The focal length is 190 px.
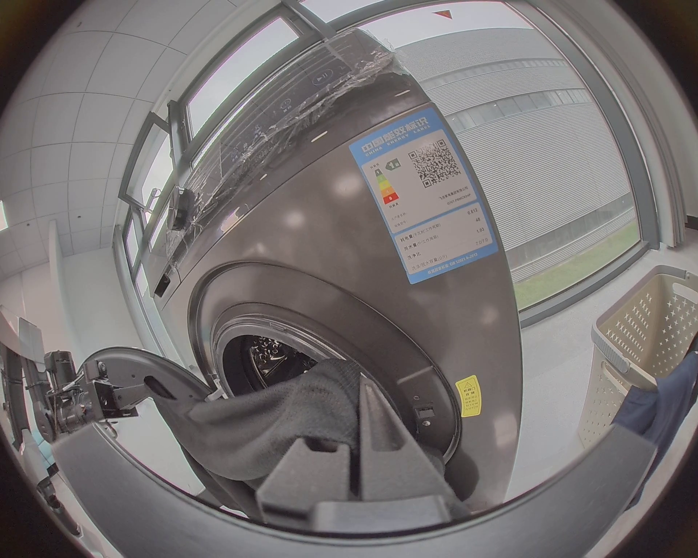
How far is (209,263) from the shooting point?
19.8 centimetres

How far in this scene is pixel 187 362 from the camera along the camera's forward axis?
0.339 m

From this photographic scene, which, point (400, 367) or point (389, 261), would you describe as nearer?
point (389, 261)

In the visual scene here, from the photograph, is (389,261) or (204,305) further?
(204,305)

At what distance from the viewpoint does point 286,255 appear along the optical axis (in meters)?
0.159

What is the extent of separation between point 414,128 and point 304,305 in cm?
17.0

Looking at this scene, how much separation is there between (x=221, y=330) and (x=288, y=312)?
5.45 inches

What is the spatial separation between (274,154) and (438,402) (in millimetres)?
268

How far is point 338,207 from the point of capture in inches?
5.24

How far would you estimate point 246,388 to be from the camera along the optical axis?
0.321 metres

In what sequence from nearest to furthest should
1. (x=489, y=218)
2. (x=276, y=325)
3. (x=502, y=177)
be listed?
(x=489, y=218) < (x=276, y=325) < (x=502, y=177)

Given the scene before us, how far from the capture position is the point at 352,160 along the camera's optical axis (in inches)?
4.74

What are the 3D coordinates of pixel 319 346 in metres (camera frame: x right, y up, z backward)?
(-0.030, -0.067, -0.180)

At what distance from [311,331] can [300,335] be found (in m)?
0.013

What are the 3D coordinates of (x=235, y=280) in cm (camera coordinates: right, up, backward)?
(-13.3, -0.3, -20.0)

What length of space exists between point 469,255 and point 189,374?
479 mm

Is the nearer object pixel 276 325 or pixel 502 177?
pixel 276 325

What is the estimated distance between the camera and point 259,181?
0.146 m

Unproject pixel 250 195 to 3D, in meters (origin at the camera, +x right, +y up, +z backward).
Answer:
(-0.090, 0.076, -0.153)

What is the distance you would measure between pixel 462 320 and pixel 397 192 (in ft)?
0.336

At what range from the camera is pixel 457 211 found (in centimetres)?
10.9

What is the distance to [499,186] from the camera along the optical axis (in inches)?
26.25

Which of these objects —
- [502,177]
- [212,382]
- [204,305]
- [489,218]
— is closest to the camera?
[489,218]
